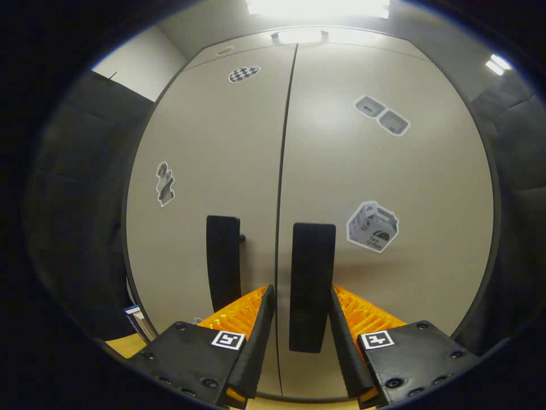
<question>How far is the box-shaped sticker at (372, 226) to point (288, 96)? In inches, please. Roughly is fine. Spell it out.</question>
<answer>Seven inches.</answer>
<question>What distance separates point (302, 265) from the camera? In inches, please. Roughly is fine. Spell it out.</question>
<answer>Four inches.</answer>
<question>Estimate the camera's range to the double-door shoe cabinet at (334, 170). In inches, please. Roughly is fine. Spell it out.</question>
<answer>Six inches.</answer>
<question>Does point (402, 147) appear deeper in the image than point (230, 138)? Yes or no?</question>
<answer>No.</answer>
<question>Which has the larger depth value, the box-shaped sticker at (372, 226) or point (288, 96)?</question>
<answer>Point (288, 96).</answer>
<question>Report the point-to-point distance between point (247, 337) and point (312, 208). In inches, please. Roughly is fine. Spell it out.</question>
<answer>Five inches.</answer>
